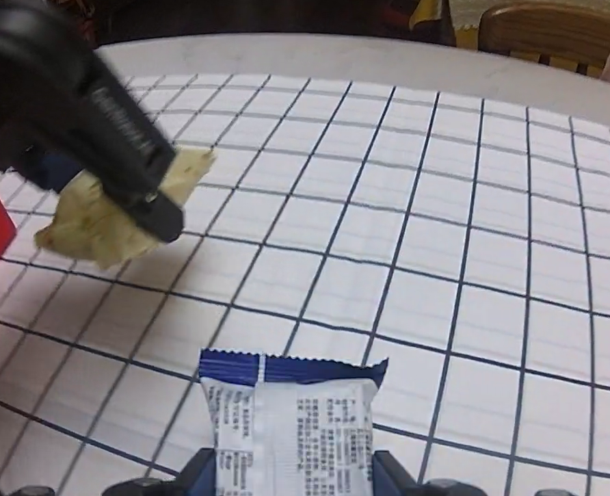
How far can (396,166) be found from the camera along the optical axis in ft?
1.135

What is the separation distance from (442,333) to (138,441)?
0.156 m

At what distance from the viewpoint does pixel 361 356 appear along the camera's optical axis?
0.239 metres

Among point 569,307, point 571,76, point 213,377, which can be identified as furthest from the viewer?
point 571,76

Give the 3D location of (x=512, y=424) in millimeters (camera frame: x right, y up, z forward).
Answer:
(95, -77, 207)

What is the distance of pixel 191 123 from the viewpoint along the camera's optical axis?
16.25 inches

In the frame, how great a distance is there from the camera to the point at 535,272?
0.890ft

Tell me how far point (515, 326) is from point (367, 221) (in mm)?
109

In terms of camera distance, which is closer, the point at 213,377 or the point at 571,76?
the point at 213,377

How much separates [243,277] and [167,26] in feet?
9.524

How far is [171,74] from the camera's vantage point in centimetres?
49.7

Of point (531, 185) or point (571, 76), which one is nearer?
point (531, 185)

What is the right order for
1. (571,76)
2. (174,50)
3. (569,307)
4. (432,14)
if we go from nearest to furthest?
(569,307)
(571,76)
(174,50)
(432,14)

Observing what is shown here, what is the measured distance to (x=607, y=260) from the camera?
0.900 ft

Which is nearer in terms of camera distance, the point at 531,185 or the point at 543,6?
the point at 531,185

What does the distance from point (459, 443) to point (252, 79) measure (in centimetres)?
37.3

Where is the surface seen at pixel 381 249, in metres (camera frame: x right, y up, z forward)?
(0.044, 0.000, 0.290)

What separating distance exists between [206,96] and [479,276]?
0.297m

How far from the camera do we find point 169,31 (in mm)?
2660

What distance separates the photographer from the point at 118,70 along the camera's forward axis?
0.528m

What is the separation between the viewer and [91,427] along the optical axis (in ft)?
0.721

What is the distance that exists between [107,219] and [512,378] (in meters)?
0.198

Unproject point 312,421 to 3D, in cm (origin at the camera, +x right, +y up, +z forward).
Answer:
(0.2, -5.0, 14.2)
